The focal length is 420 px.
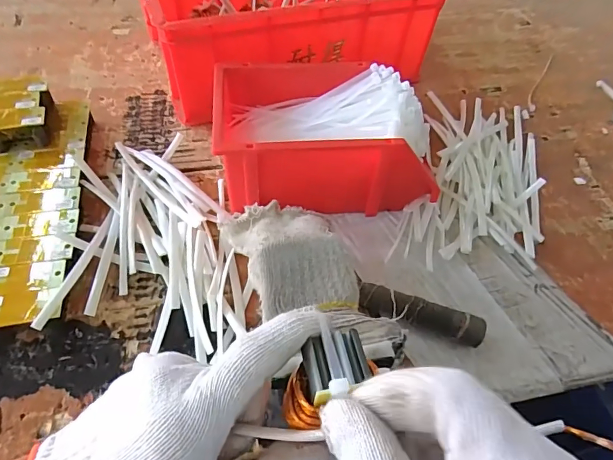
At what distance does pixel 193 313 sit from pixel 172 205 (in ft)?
0.449

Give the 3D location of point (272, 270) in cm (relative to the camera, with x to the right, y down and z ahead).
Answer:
(-2.6, 3.1, 32.3)

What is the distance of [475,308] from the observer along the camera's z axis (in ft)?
1.451

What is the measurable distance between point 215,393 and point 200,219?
28.9cm

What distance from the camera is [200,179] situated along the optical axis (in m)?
0.537

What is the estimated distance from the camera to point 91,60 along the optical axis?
68.0cm

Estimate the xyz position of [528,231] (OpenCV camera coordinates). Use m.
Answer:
(0.260, 0.002, 0.498)

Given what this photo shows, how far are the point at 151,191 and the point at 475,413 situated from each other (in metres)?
0.437

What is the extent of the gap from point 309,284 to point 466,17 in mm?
819

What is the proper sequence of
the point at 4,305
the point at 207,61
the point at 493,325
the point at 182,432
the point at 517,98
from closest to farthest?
the point at 182,432
the point at 4,305
the point at 493,325
the point at 207,61
the point at 517,98

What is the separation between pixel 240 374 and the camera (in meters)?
0.195

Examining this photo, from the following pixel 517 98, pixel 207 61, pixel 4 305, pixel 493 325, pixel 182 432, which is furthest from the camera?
pixel 517 98

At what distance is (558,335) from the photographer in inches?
16.99

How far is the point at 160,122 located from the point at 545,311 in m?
0.539

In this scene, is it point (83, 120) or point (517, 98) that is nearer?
point (83, 120)

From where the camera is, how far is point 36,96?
0.508 m

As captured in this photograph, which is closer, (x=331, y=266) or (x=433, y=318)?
(x=331, y=266)

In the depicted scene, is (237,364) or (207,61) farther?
(207,61)

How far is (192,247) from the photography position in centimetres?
44.1

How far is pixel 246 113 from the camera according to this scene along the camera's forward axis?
52.0 centimetres

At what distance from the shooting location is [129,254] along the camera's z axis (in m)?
0.438

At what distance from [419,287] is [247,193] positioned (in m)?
0.210

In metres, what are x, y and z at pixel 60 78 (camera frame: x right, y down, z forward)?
(-0.371, -0.228, 0.640)
